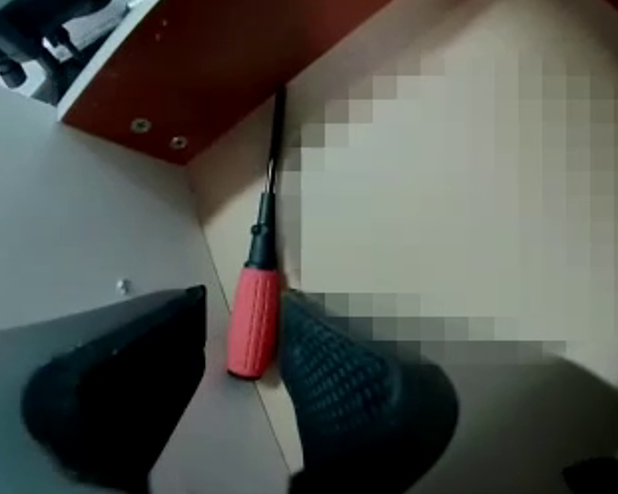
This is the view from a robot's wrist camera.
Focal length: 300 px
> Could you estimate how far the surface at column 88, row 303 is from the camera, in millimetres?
113 mm
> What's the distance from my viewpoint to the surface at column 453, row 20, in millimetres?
130 mm
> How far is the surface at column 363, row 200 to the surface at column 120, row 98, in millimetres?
140 mm
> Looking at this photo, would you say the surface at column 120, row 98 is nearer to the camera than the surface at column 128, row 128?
yep
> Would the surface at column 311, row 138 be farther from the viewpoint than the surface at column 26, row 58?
nope
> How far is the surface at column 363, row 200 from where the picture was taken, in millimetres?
158 mm
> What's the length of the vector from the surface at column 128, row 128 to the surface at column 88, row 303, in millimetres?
99 mm
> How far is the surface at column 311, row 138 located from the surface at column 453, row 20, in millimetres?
105 mm
